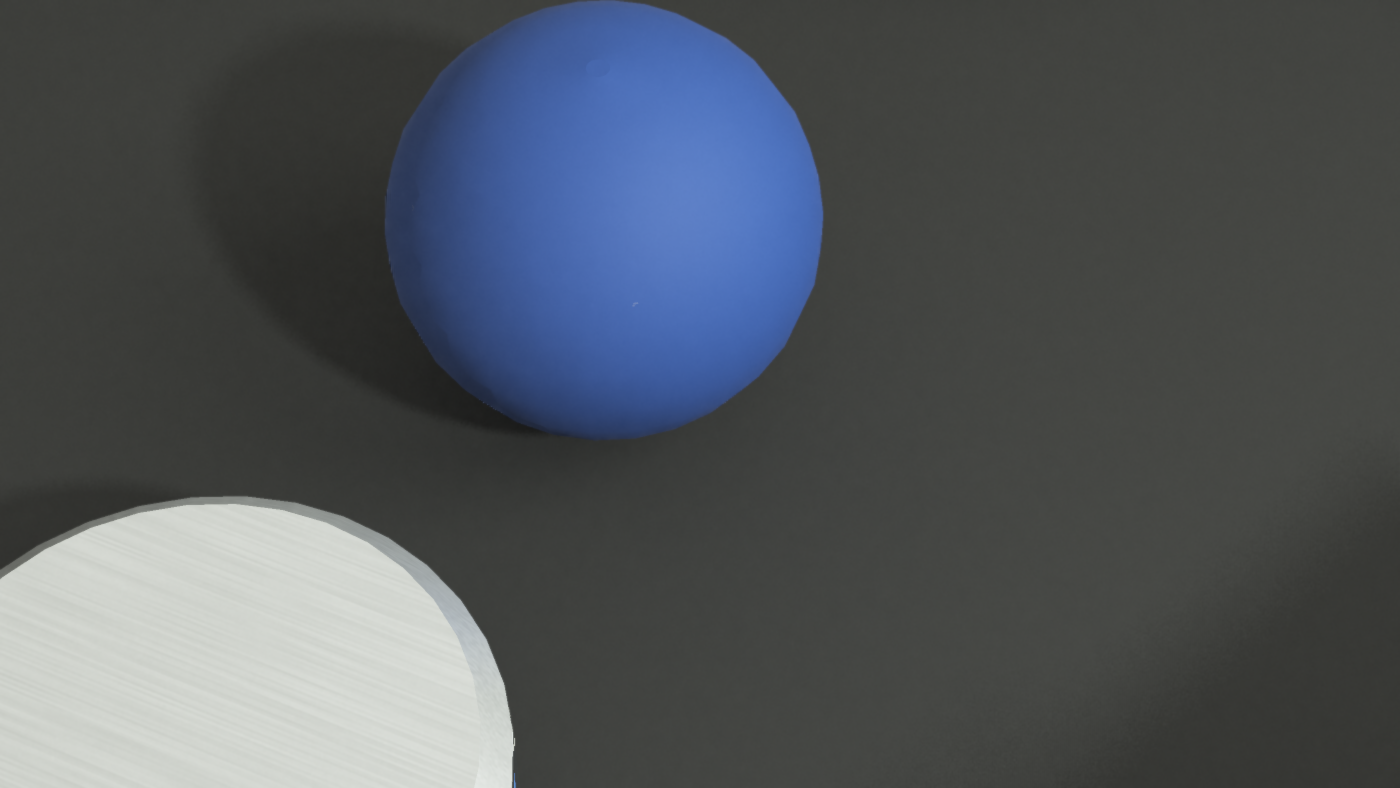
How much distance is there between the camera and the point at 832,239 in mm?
409

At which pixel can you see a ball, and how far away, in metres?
(603, 220), 0.334 metres

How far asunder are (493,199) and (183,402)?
3.15 inches

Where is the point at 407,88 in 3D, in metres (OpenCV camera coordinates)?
(-0.052, -0.055, 0.430)

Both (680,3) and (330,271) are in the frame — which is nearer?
(330,271)

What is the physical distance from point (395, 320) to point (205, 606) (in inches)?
3.39

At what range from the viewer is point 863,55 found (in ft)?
1.427

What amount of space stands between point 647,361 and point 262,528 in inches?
2.32

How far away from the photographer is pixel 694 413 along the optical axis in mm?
359

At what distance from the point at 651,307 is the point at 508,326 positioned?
2.1cm

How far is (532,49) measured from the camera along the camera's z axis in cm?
34.5

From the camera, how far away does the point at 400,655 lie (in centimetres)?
32.0

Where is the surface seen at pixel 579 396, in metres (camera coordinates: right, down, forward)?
(-0.017, 0.000, 0.348)

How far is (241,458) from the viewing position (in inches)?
15.02

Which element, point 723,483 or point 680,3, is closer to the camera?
point 723,483

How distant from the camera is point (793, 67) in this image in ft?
1.421

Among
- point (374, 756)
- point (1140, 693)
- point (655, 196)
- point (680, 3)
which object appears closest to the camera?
point (374, 756)

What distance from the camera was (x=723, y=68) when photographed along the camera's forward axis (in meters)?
0.349
